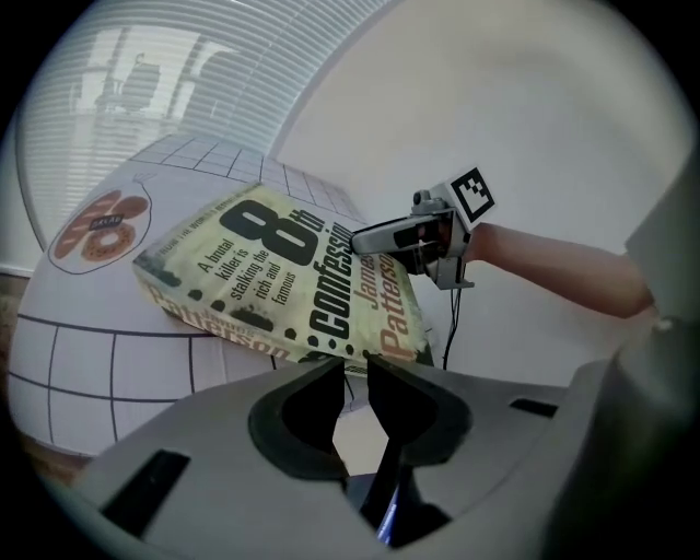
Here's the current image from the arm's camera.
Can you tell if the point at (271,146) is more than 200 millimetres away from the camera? Yes.
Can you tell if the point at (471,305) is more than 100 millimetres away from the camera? Yes.
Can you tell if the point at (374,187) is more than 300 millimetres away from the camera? Yes.
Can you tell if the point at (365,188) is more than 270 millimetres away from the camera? Yes.
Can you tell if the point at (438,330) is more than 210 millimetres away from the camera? Yes.
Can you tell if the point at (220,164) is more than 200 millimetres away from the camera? Yes.
